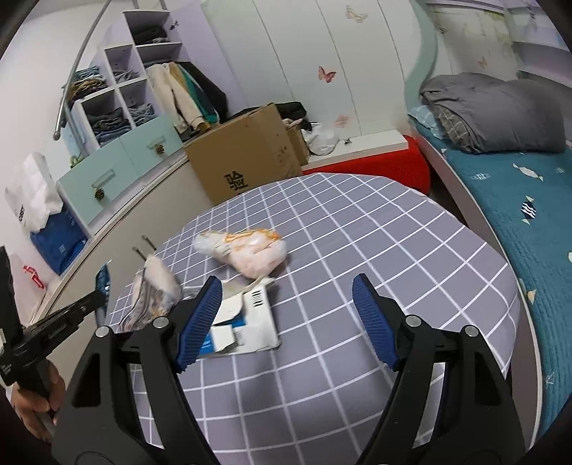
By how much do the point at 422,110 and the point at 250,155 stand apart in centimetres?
113.0

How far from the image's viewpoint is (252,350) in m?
0.171

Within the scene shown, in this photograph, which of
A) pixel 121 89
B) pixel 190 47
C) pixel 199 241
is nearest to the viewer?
pixel 199 241

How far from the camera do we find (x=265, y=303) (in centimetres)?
17.9

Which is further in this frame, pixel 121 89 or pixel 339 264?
pixel 121 89

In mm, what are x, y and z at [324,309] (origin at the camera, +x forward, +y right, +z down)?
(185, 33, 80)

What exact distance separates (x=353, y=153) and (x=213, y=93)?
98.2 centimetres

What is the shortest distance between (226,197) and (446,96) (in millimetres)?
1333

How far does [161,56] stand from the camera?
110.0 centimetres

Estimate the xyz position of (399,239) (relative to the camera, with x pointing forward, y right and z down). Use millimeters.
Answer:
(212, 119, 20)

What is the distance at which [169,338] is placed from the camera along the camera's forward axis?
0.066 meters

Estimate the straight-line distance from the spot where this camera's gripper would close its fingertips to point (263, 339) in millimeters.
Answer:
80

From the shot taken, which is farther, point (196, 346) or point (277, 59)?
point (277, 59)

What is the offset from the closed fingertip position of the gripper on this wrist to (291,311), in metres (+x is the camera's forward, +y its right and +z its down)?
(0.068, 0.003, 0.050)

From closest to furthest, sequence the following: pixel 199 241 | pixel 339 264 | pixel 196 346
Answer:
pixel 196 346, pixel 339 264, pixel 199 241

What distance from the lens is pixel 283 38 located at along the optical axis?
1.124 m

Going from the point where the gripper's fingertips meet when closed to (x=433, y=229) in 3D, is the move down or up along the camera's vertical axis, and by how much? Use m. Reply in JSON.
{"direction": "up", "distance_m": 0.027}

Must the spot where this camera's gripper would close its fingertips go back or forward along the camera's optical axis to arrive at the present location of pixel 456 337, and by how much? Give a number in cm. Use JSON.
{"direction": "back", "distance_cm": 6.9}

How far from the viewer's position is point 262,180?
41.51 inches

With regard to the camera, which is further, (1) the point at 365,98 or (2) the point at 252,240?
(1) the point at 365,98

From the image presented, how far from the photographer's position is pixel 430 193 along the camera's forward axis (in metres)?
1.195

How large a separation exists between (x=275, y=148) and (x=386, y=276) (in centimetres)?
91.7

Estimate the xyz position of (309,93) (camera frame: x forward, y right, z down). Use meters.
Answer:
(1.359, 0.158, -0.885)

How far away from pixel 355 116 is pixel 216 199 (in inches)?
42.98

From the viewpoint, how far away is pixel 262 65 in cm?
128.0

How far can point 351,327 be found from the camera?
0.160 meters

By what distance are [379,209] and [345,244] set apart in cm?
7.1
